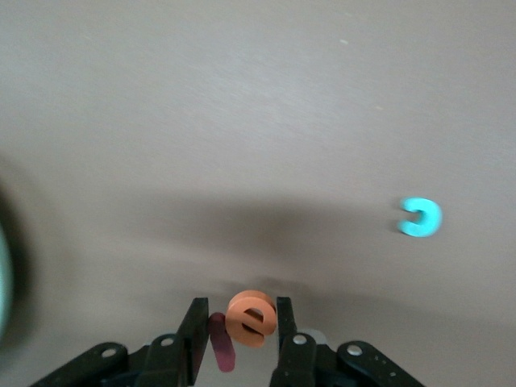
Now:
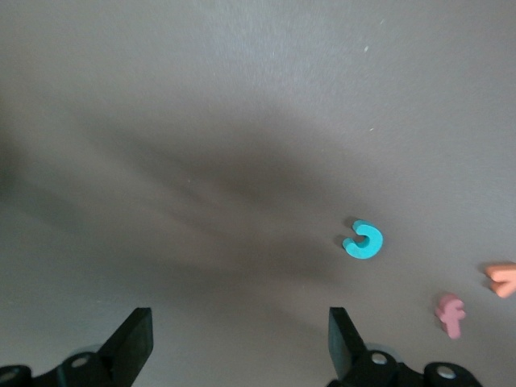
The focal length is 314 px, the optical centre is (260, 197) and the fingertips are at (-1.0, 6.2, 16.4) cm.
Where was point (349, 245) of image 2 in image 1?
[407, 226]
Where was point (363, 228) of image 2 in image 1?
[413, 203]
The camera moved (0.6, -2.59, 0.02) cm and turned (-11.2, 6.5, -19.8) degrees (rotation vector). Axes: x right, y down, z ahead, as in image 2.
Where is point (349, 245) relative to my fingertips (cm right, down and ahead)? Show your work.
Same point in image 1: (407, 226)
Lens distortion: small
With the camera's turn undone = (407, 226) rotated by (11.2, -6.5, 19.8) degrees = (358, 205)
Shift in y = 205 - 245 = -40 px
Pixels from centre = 205 - 197 = 8 px
Depth = (focal length * move down - pixels from centre * move ahead) / shift = (314 * (-2.59) - 8 * 0.02) / (-40) = (-813.26 - 0.16) / (-40) = -813.42 / (-40) = 20.3 cm
Right of the camera = (x - centre x) * depth / focal length = (349 - 260) * 20.3 / 314 = 5.8 cm
Down from the camera = (y - centre y) * depth / focal length = (245 - 197) * 20.3 / 314 = 3.1 cm
Offset = (right, down, depth) - fingertips = (5.8, 3.1, 20.3) - (-1.0, 6.2, 16.4) = (6.8, -3.1, 3.9) cm
Between the fingers? no
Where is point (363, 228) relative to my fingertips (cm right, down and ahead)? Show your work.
Same point in image 1: (413, 203)
Lens distortion: small
With the camera's turn undone = (413, 203) rotated by (11.2, -6.5, 19.8) degrees = (371, 187)
Shift in y = 187 - 228 = -41 px
Pixels from centre = 187 - 197 = -10 px
Depth = (focal length * move down - pixels from centre * move ahead) / shift = (314 * (-2.59) - (-10) * 0.02) / (-41) = (-813.26 - (-0.2)) / (-41) = -813.06 / (-41) = 19.8 cm
Right of the camera = (x - centre x) * depth / focal length = (363 - 260) * 19.8 / 314 = 6.5 cm
Down from the camera = (y - centre y) * depth / focal length = (228 - 197) * 19.8 / 314 = 2.0 cm
Offset = (right, down, depth) - fingertips = (6.5, 2.0, 19.8) - (-1.0, 6.2, 16.4) = (7.5, -4.2, 3.4) cm
Between the fingers? no
